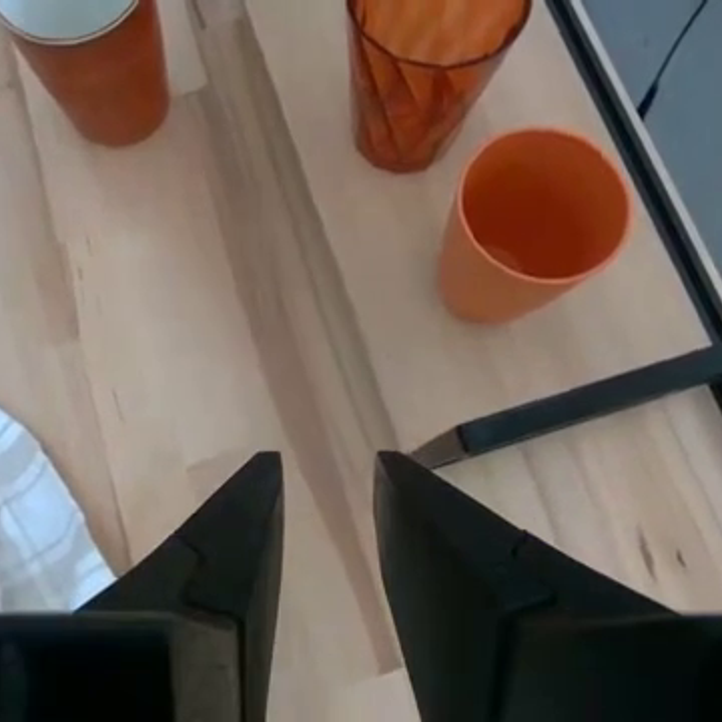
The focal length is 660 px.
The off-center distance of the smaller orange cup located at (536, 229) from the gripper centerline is 5.2in right.
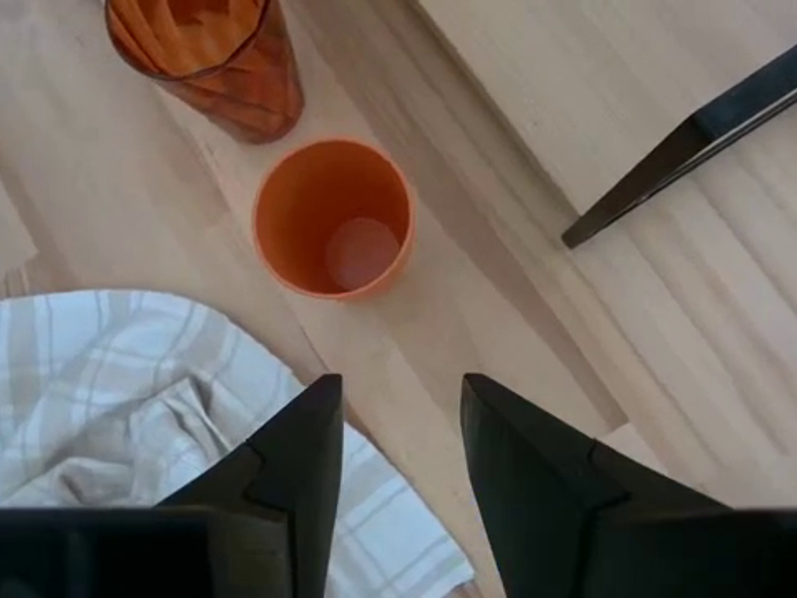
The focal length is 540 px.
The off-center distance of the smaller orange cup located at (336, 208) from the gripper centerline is 1.0in left.
